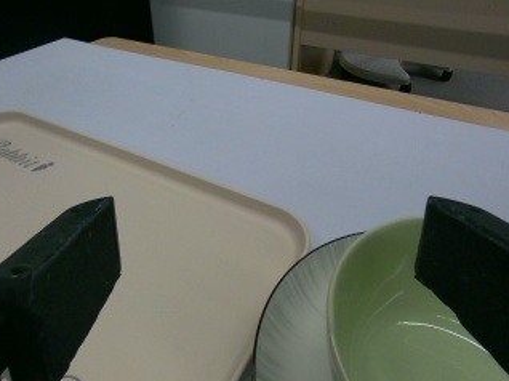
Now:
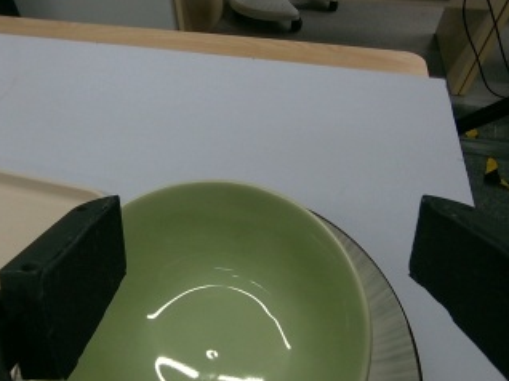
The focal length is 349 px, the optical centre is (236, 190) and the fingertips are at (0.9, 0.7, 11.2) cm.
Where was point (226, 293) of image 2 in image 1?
[431, 332]
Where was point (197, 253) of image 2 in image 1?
[414, 287]
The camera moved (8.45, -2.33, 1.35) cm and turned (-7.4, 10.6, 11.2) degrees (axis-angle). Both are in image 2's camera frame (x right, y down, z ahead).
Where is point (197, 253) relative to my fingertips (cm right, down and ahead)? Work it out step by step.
Same point in image 1: (414, 287)
Lens distortion: small
Corrected for the turn = (414, 287) rotated by (7.4, -10.6, -11.2) degrees = (346, 208)
Disparity in x = 346 - 197 = 149 px
Pixels from centre = 346 - 236 = 110 px
Depth = (focal length * move right - pixels from centre * move ahead) / disparity = (349 * 8.45 - 110 * 1.35) / 149 = (2949.05 - 148.5) / 149 = 2800.55 / 149 = 18.8 cm
Right of the camera = (x - centre x) * depth / focal length = (197 - 236) * 18.8 / 349 = -2.1 cm
Down from the camera = (y - centre y) * depth / focal length = (253 - 190) * 18.8 / 349 = 3.4 cm
From the fingertips = (right, down, depth) - fingertips = (-2.1, 3.4, 18.8) - (0.9, 0.7, 11.2) = (-3.0, 2.7, 7.6) cm
Between the fingers? no
